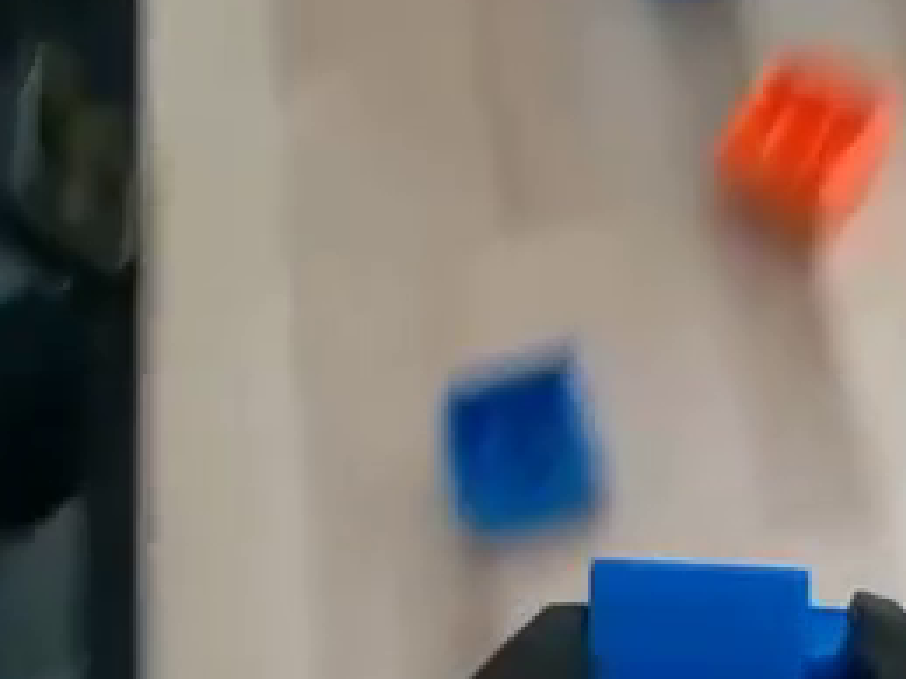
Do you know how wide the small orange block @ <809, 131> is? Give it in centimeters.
Just about 3.6 centimeters.
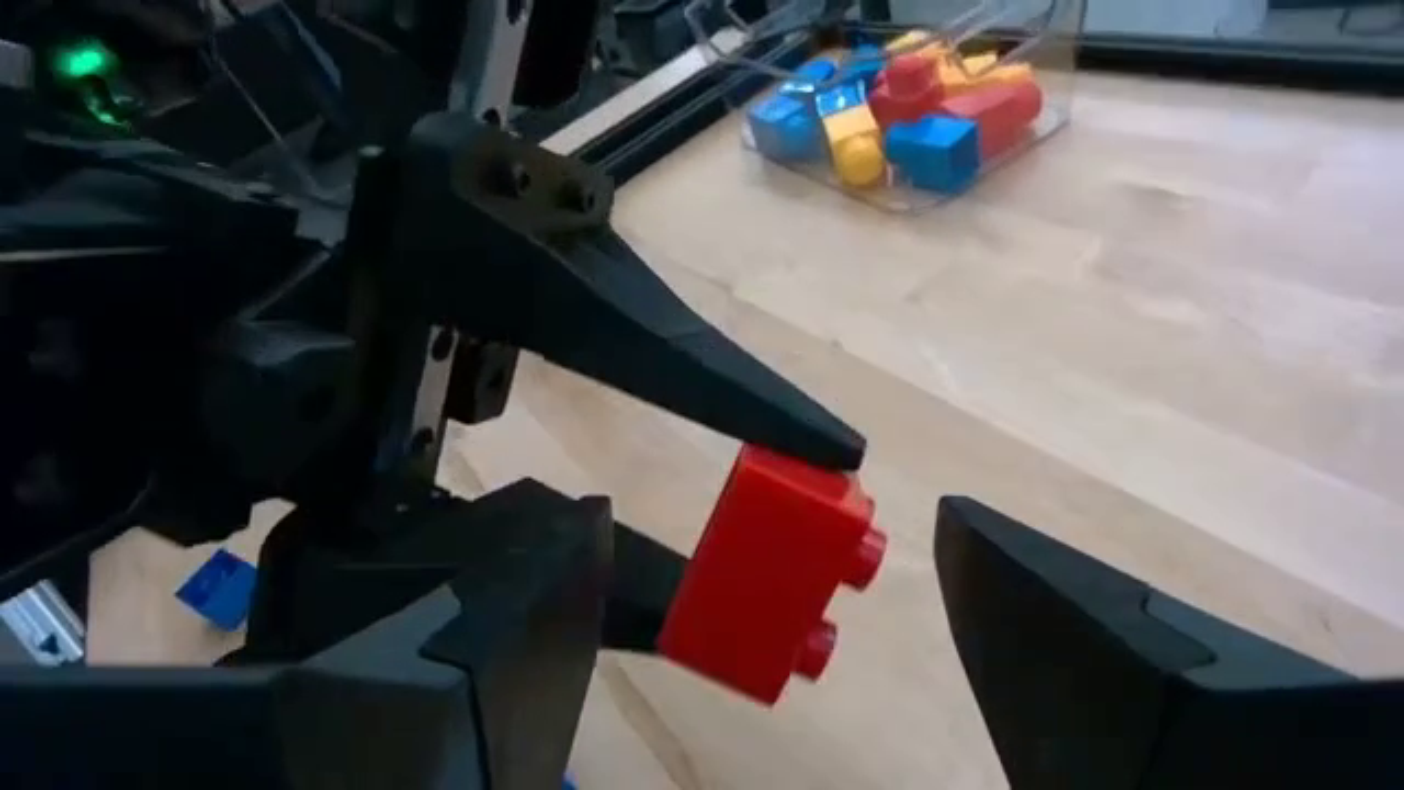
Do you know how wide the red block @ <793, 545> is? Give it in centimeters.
Just about 2.0 centimeters.
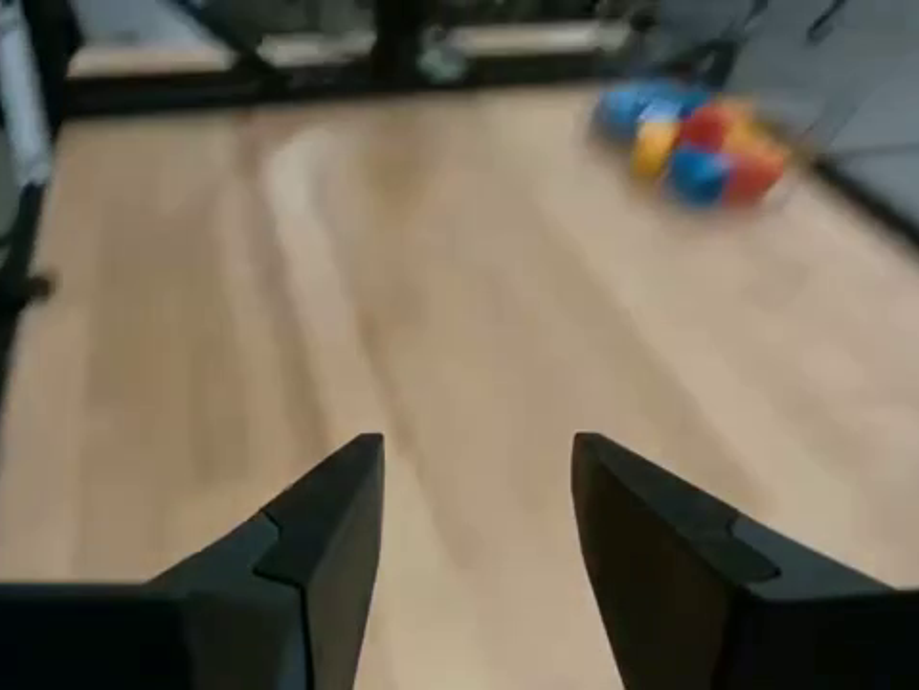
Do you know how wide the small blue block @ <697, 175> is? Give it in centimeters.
Just about 5.3 centimeters.
